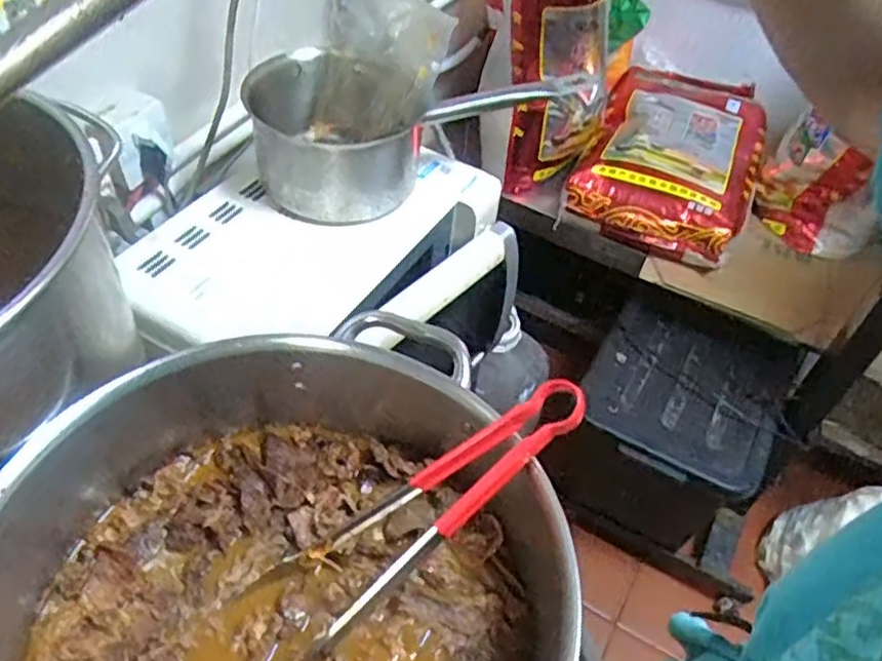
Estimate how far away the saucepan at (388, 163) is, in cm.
88.7
